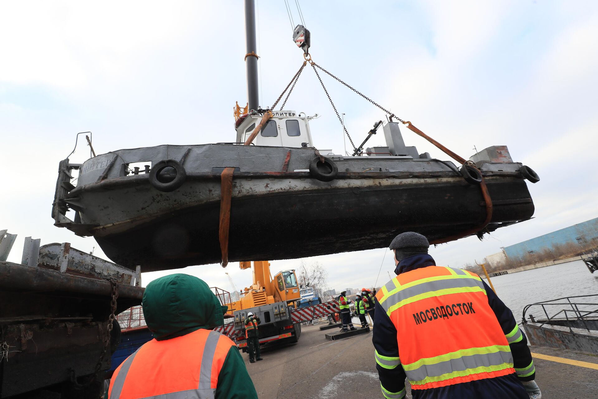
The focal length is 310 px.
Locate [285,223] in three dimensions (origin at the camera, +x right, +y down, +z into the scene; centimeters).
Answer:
(-16, 30, 376)

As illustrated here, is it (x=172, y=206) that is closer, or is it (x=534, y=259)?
(x=172, y=206)

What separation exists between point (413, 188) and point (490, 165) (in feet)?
5.34

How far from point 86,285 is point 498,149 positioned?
5856 millimetres

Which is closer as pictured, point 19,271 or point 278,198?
point 19,271

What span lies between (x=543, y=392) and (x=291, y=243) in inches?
118

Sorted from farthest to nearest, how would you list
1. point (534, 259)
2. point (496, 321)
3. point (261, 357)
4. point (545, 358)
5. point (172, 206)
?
1. point (534, 259)
2. point (261, 357)
3. point (545, 358)
4. point (172, 206)
5. point (496, 321)

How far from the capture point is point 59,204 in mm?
3568

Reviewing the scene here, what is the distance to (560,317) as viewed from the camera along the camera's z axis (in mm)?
11359

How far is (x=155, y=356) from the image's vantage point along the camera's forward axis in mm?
1095

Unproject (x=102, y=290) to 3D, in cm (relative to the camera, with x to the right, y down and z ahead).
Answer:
(-143, 66, 224)

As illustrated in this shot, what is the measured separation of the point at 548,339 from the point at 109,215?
6632 millimetres

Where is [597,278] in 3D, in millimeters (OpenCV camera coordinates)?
(23592, 6221, 24422)

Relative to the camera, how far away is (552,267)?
175ft

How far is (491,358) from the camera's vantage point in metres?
1.40

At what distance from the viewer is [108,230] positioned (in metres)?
3.57

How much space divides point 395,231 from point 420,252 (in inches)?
104

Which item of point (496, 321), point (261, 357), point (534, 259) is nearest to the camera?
point (496, 321)

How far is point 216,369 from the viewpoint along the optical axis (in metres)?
1.04

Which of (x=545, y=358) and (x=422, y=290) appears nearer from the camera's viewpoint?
(x=422, y=290)

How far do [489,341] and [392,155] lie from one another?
12.6 feet

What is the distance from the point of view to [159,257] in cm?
375

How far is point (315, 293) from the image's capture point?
34.4 meters
